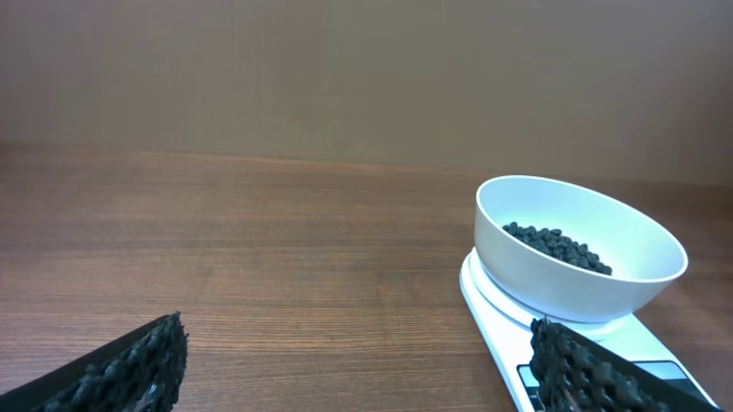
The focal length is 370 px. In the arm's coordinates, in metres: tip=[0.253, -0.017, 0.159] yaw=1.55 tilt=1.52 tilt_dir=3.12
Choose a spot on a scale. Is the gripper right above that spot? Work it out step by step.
Scale: pixel (511, 332)
Going straight down, the gripper lands: below the image
Offset right in the image ~ 0.133 m
Offset up in the image ~ 0.147 m
Image right, in the arm's axes = (cos(yaw), sin(yaw)) = (cos(1.55), sin(1.55)) = (0.021, 1.000)
Image up, in the arm's axes = (-sin(yaw), cos(yaw)) = (-1.000, 0.021)
Move = offset right * image right + offset up * image up = 0.133 * (0.021, 1.000) + 0.147 * (-1.000, 0.021) = (-0.144, 0.136) m
Goal = tip + move = (0.253, -0.017) + (-0.144, 0.136) = (0.109, 0.119) m
Length of the move = sqrt((-0.144)**2 + 0.136**2) = 0.198 m
Lined up (within 0.02 m)? 0.198 >= 0.02, so no
